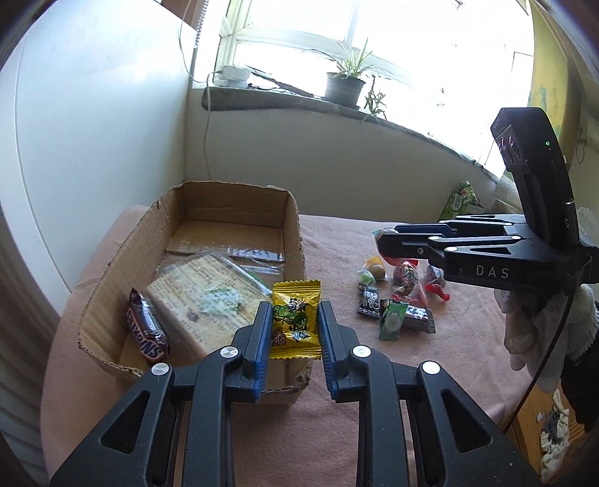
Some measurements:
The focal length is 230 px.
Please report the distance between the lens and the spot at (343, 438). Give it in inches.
Approx. 5.3 in.

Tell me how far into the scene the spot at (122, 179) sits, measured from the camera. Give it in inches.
Approx. 11.8 in.

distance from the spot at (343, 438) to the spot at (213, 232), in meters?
Approx. 0.289 m.

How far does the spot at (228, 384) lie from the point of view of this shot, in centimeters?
Approx. 6.6 cm.

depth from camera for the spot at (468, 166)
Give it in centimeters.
Approx. 83.6 cm.

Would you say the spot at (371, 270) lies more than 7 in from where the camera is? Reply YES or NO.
YES.

